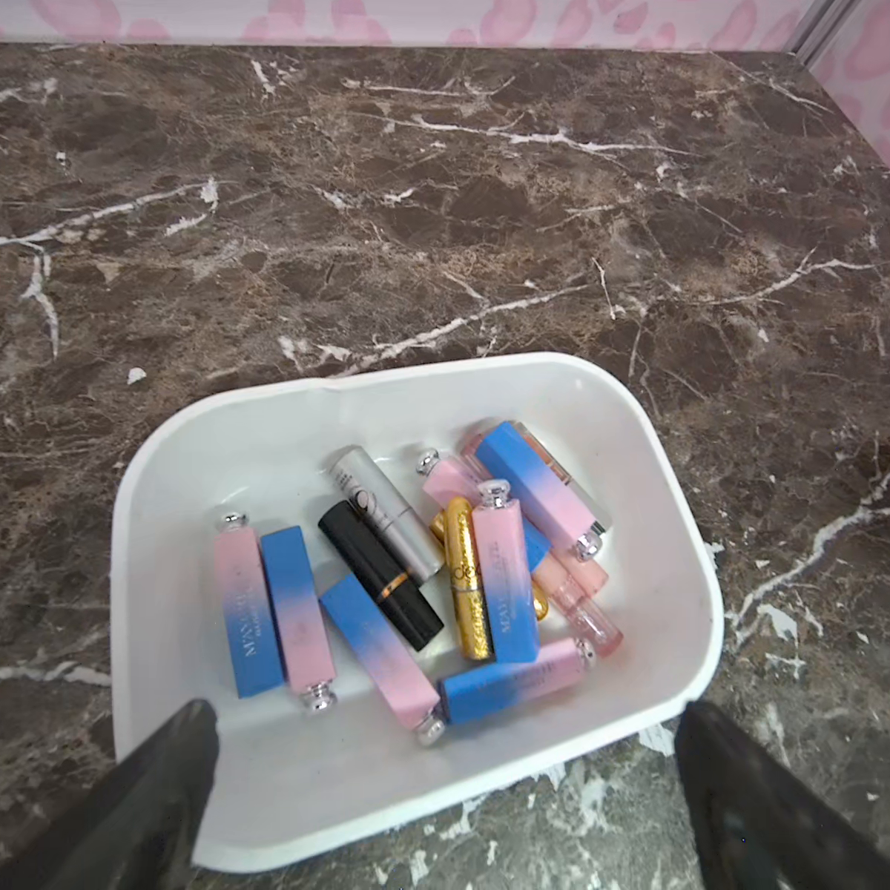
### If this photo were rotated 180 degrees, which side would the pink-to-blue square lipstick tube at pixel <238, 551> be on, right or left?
right

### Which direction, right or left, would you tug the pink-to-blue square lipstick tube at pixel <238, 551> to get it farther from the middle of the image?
left

